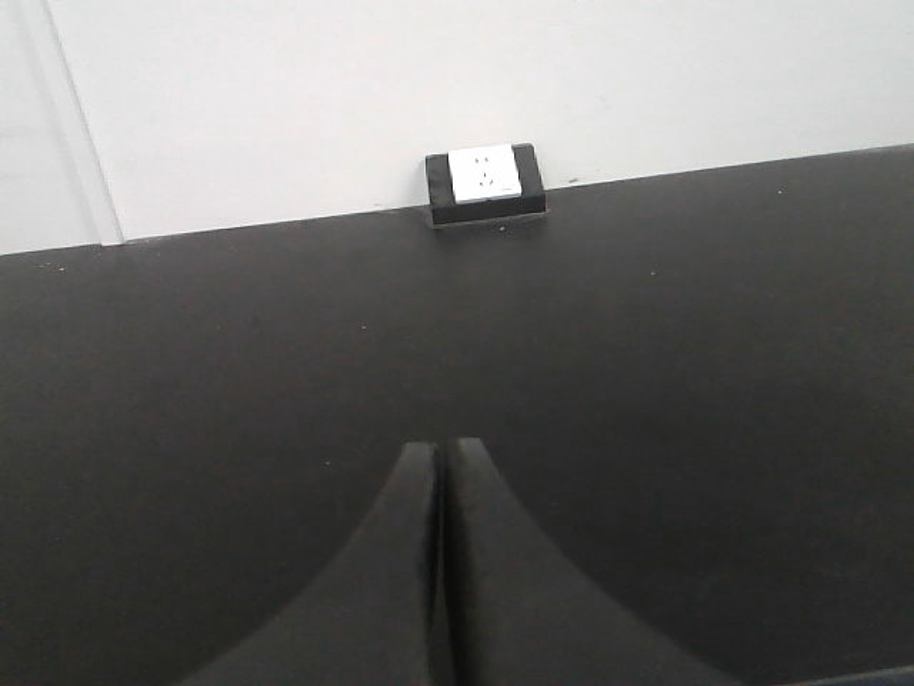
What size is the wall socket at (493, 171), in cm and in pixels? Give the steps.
Physical size ≈ 8.6 cm
Endpoints: (451, 177), (518, 169)
Size in the image = √((518 − 451)² + (177 − 169)²) = 67 px
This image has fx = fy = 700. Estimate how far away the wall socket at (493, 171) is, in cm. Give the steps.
Depth = focal length × physical size / size in the image = 700 × 8.6 / 67 = 89.9 cm
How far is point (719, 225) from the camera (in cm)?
79.1
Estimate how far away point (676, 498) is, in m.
0.424
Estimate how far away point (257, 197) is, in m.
0.946
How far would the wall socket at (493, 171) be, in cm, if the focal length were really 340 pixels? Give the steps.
Depth = focal length × physical size / size in the image = 340 × 8.6 / 67 = 43.6 cm
